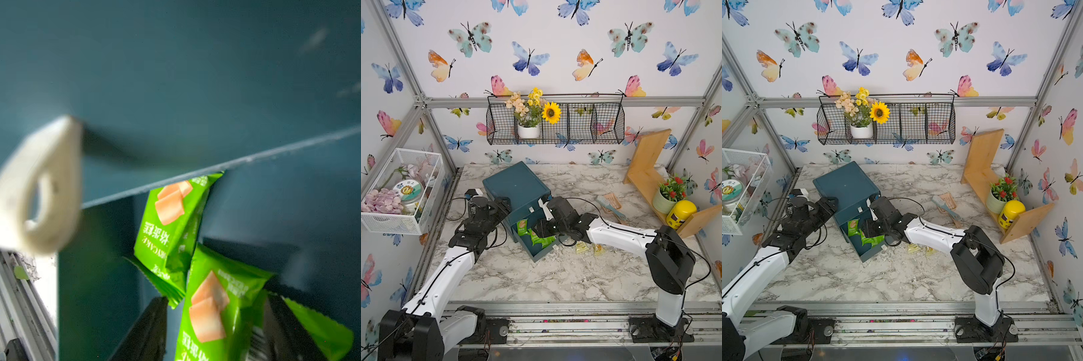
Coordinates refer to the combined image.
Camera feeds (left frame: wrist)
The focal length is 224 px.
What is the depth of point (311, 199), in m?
0.111
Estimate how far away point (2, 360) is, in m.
0.339
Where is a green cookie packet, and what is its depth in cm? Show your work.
Position in the image: (208, 318)
Edge pixels: (182, 312), (249, 334)
Apparent size = √((249 − 182)² + (334 − 312)²) = 71 px
Physical size ≈ 3.2 cm
Depth = focal length × physical size ÷ apparent size = 224 × 3.2 ÷ 71 = 10.1 cm
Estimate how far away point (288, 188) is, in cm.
11.6
